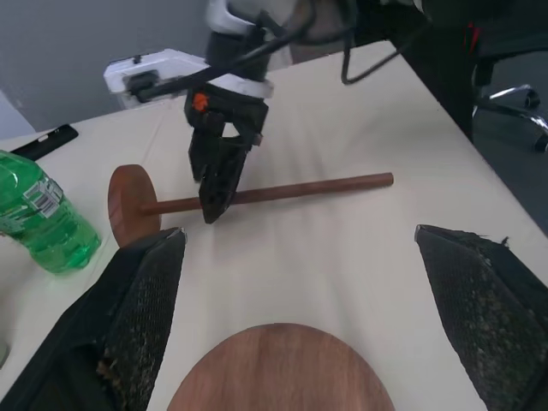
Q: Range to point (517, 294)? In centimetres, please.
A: Looks like 6.2 centimetres.
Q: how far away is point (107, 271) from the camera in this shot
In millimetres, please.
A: It's roughly 69 millimetres from the lens.
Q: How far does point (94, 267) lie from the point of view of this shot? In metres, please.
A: 0.356 metres.
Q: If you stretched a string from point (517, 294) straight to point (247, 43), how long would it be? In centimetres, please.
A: roughly 23.0 centimetres
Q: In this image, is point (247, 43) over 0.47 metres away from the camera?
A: No.
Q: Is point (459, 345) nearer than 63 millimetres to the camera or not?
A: No.
